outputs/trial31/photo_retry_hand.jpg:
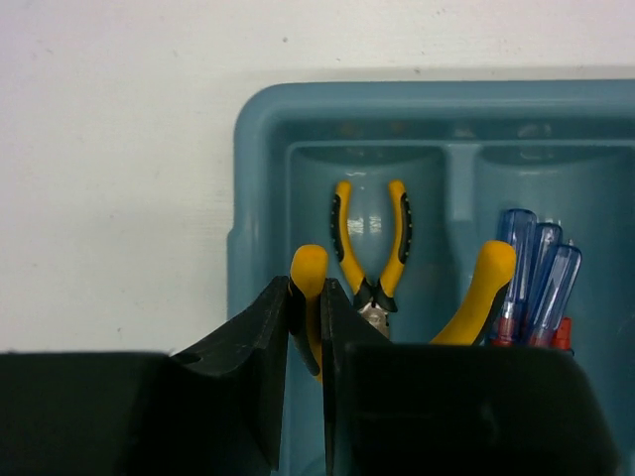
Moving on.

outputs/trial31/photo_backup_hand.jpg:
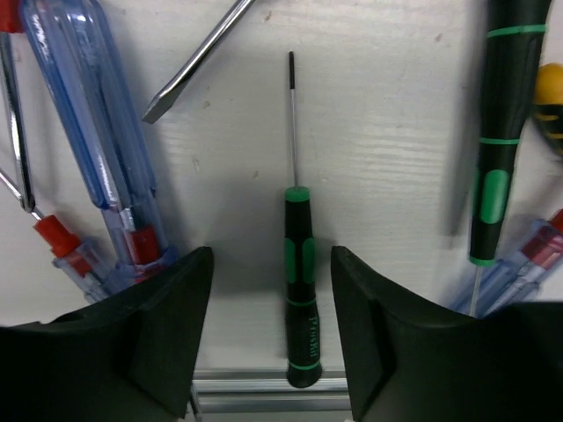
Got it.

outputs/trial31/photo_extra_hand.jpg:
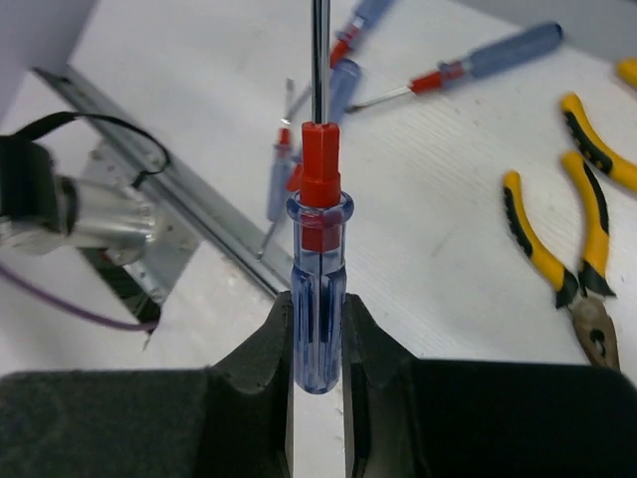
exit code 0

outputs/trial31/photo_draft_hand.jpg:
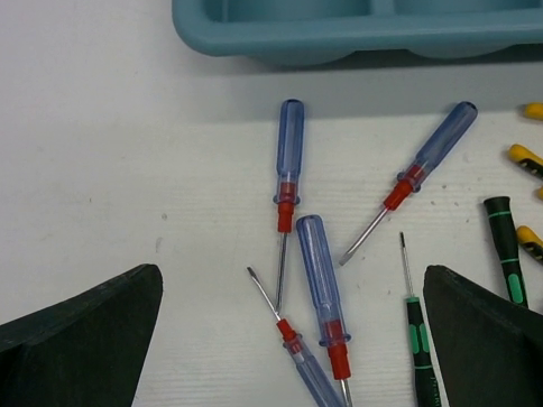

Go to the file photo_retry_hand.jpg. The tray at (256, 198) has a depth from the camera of twenty-two centimetres.
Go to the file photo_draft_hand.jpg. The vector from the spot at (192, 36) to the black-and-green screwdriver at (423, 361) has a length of twenty-six centimetres.
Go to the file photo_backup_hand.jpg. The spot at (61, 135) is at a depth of twelve centimetres.
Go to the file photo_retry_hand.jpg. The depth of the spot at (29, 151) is thirty-one centimetres.
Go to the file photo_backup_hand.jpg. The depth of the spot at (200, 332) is thirteen centimetres.
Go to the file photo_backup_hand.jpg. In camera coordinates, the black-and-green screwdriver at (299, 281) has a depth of fifteen centimetres.
